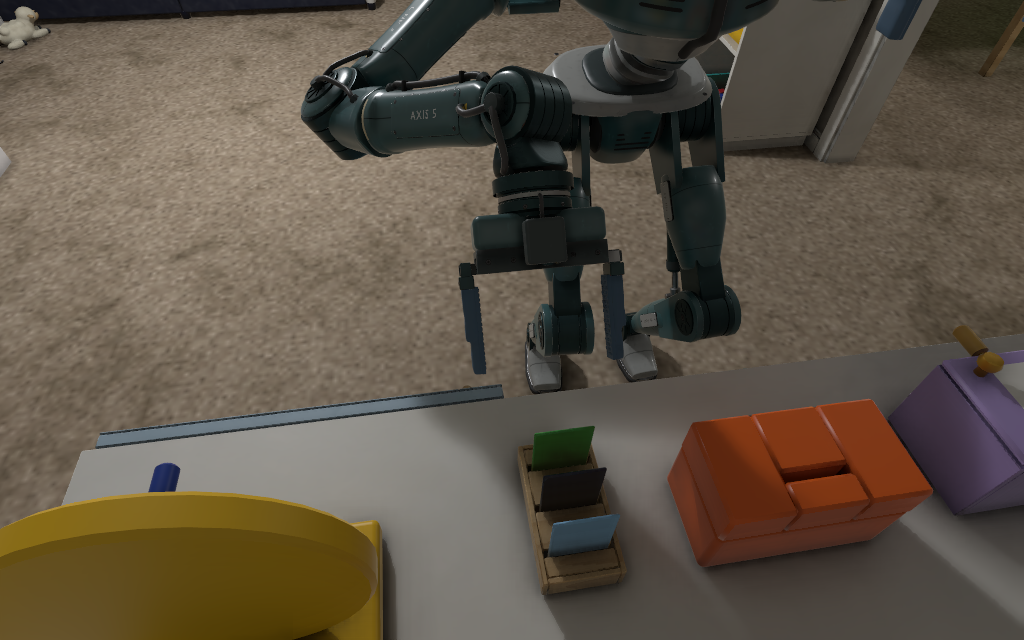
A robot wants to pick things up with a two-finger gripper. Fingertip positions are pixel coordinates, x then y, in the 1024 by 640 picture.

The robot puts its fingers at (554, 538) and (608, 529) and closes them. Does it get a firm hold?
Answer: No

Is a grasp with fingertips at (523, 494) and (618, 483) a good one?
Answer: Yes

